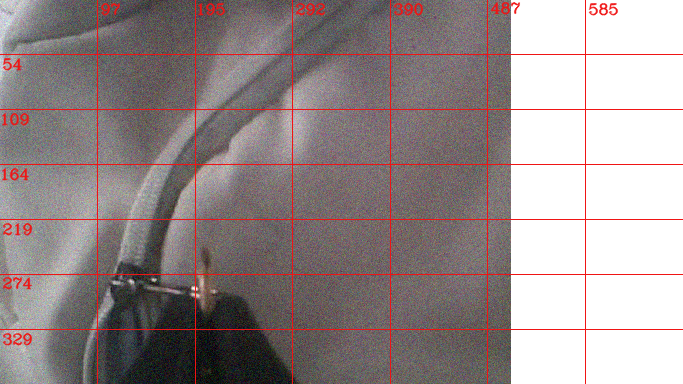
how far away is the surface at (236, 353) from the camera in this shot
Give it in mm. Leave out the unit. 93
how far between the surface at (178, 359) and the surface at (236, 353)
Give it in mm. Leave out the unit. 9
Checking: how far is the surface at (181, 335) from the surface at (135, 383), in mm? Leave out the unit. 15
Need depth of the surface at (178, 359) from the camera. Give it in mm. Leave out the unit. 90
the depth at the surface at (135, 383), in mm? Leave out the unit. 84
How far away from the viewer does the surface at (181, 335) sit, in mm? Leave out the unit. 98
